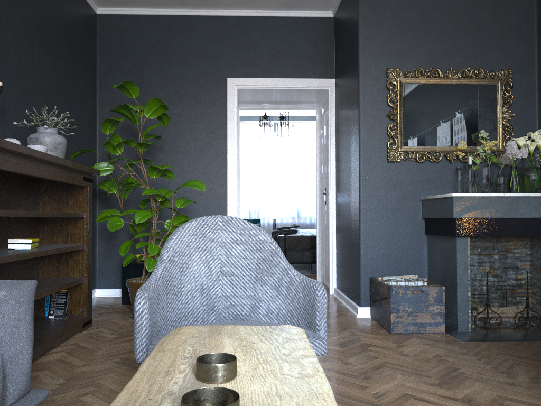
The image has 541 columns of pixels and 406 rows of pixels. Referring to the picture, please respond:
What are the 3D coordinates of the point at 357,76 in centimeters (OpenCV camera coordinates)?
(72, -111, 388)

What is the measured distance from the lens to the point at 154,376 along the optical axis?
29.2 inches

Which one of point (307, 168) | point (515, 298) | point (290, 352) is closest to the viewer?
point (290, 352)

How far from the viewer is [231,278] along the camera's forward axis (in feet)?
5.95

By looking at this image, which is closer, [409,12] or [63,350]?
[63,350]

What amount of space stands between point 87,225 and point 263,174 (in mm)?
6194

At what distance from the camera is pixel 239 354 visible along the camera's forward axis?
0.86 m

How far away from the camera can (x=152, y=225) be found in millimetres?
3790

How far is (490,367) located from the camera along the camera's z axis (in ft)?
8.23

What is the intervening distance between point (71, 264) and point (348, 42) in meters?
3.02

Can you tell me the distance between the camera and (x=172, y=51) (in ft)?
16.2

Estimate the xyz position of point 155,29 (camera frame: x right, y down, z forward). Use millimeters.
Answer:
(-1214, -1903, 4925)

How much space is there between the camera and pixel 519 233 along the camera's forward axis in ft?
10.7

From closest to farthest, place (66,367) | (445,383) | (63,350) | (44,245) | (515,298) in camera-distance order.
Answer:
(445,383)
(66,367)
(63,350)
(44,245)
(515,298)

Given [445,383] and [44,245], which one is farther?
[44,245]

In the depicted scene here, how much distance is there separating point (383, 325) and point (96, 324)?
2.14 m

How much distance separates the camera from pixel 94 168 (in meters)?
3.77

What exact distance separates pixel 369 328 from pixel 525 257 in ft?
4.95

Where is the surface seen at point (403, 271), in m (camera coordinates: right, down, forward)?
(1.09, 0.50, 3.83)

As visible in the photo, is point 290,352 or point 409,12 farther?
point 409,12

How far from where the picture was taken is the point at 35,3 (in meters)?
3.52

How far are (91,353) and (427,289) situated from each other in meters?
2.22

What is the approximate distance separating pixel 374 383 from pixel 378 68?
8.47ft
